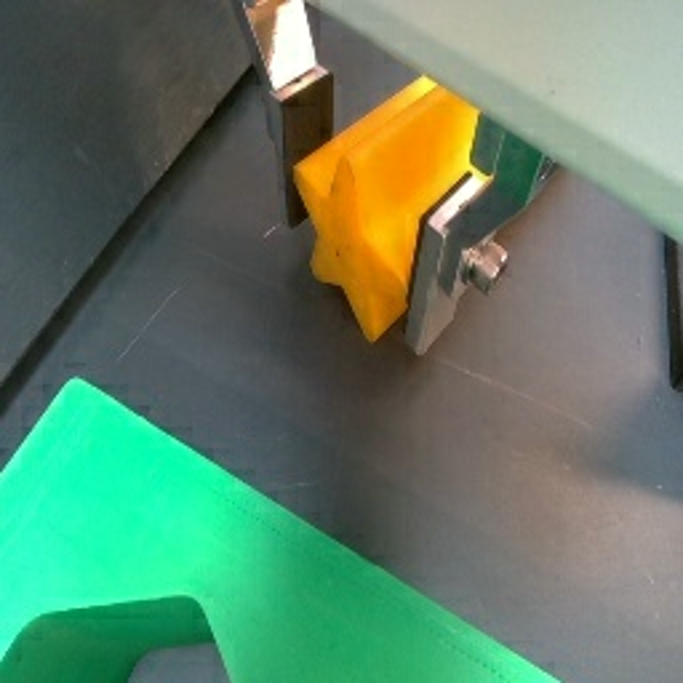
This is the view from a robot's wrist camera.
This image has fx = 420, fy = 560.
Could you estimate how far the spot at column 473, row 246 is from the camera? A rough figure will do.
It's about 11 cm away.
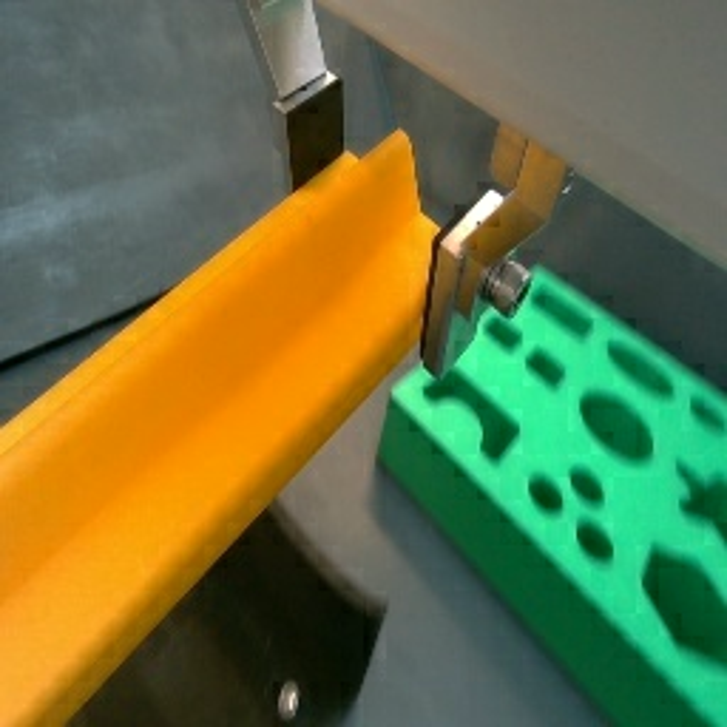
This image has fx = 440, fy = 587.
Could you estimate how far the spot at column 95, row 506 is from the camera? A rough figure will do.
It's about 10 cm away.
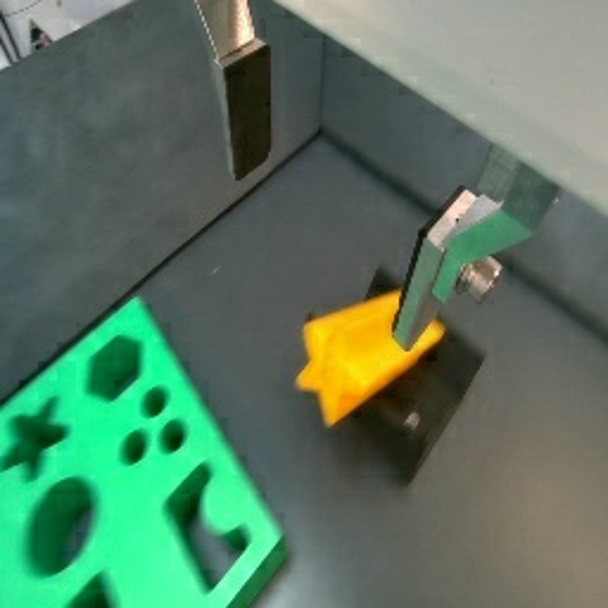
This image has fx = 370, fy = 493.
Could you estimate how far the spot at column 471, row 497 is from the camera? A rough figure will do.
It's about 31 cm away.
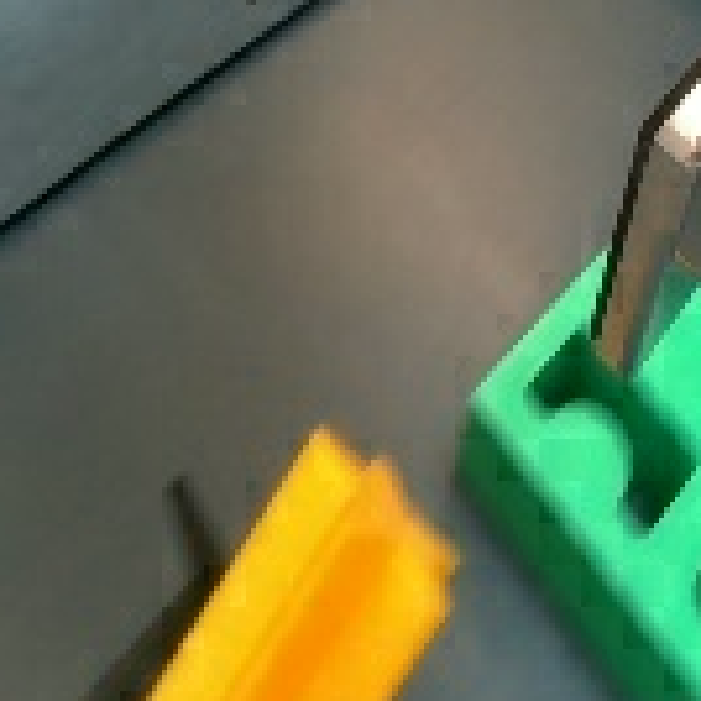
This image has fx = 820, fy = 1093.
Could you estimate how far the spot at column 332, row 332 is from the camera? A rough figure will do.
It's about 39 cm away.
